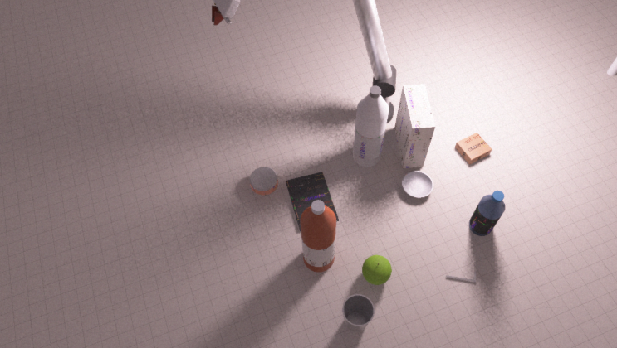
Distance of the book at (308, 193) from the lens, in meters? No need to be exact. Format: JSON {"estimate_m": 1.6}
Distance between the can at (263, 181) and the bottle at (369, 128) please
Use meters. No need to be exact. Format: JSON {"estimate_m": 0.4}
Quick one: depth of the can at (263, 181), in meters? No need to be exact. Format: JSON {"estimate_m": 1.5}
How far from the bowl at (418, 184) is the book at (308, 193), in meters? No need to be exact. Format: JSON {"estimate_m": 0.3}
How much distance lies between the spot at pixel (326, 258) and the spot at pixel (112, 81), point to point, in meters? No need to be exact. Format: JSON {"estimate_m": 1.0}
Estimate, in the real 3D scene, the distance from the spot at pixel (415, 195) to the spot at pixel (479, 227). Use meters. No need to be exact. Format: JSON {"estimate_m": 0.2}
